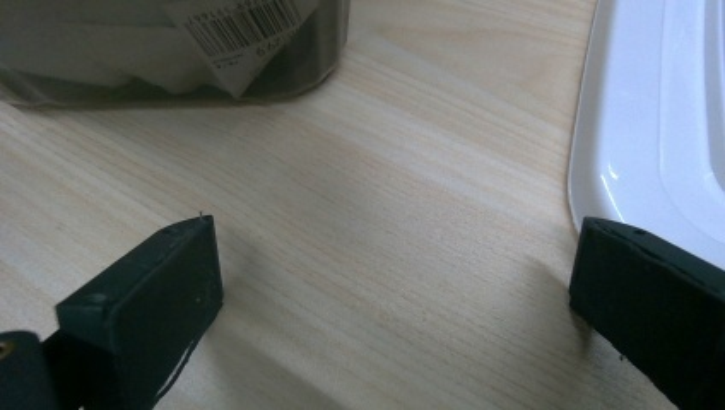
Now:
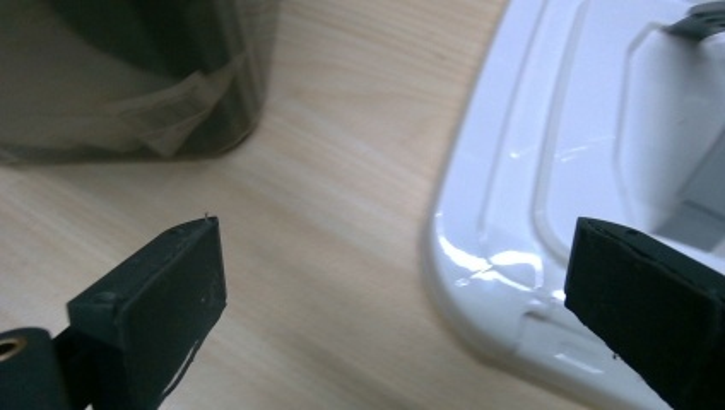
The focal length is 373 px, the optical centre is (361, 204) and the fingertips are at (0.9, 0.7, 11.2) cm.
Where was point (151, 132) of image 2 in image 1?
[223, 55]
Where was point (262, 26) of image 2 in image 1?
out of view
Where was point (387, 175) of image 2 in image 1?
[508, 122]
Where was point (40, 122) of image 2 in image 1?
[82, 37]
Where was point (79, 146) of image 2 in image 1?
[127, 79]
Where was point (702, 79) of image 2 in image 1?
out of view
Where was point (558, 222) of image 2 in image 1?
out of view
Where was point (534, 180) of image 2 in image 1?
[707, 125]
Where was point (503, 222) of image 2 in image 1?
[684, 178]
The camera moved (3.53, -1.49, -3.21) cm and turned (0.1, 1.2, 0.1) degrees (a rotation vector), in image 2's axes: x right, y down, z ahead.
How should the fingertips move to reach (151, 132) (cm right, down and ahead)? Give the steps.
In image 1: (223, 55)
Lens distortion: small
Without the rotation = (223, 55) rotated by (-0.1, -1.2, -0.1) degrees = (214, 55)
Parallax in y = 55 - 132 = -77 px
Pixels from centre = 55 - 204 = -149 px
Depth = (focal length · move down - pixels from centre · move ahead) / parallax = (373 · (-1.49) - (-149) · (-3.21)) / (-77) = (-555.77 - 478.29) / (-77) = -1034.06 / (-77) = 13.4 cm
Right of the camera = (x - centre x) · depth / focal length = (151 - 361) · 13.4 / 373 = -7.5 cm
Down from the camera = (y - centre y) · depth / focal length = (132 - 204) · 13.4 / 373 = -2.6 cm
Offset = (right, down, depth) - fingertips = (-7.5, -2.6, 13.4) - (0.9, 0.7, 11.2) = (-8.4, -3.3, 2.2) cm
Would the fingertips close on that exact spot? no
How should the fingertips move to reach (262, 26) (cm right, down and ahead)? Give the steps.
In image 1: out of view, so can't triangulate
Depth ≈ 18.5 cm
Right of the camera = (x - centre x) · depth / focal length = (262 - 361) · 18.5 / 373 = -4.9 cm
Down from the camera = (y - centre y) · depth / focal length = (26 - 204) · 18.5 / 373 = -8.8 cm
Offset = (right, down, depth) - fingertips = (-4.9, -8.8, 18.5) - (0.9, 0.7, 11.2) = (-5.8, -9.5, 7.3) cm
Would the fingertips close on that exact spot? no
